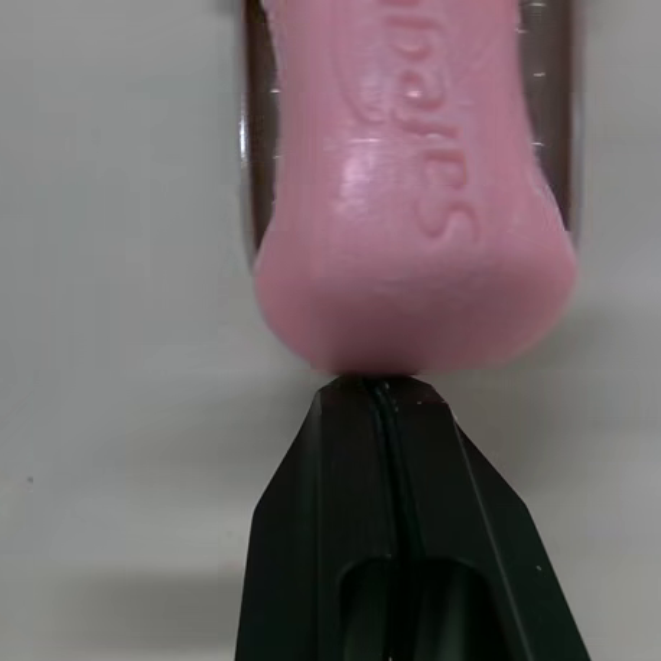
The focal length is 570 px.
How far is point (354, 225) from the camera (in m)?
0.070
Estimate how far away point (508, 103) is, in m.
0.073
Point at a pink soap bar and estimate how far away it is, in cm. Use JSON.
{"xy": [403, 173], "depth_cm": 7.0}
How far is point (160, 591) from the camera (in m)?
0.107
